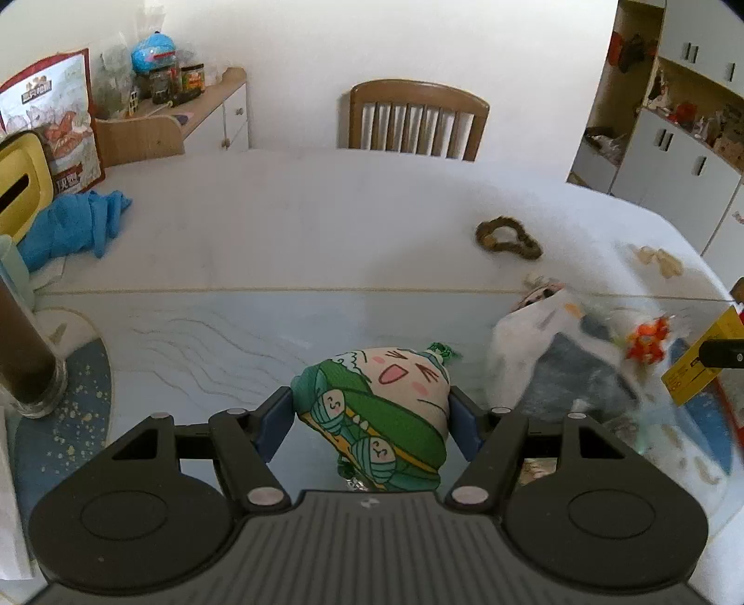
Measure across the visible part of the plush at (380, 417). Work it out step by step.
Physical span ≈ 5.9 cm
Endpoints: (298, 417), (448, 417)
Apparent span = 448 - 298 = 150 px
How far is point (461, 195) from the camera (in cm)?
44.4
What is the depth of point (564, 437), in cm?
7.7
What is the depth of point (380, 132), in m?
1.07
